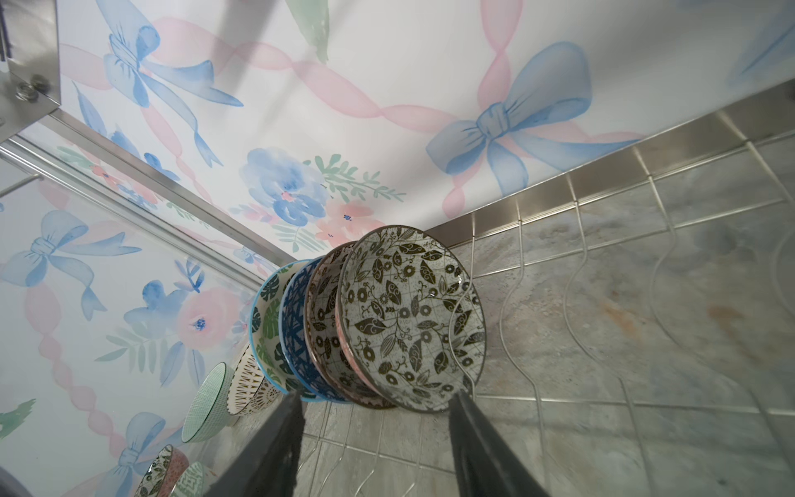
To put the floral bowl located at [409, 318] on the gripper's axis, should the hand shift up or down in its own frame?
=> down
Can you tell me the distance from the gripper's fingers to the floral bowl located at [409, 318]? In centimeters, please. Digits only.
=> 14.0
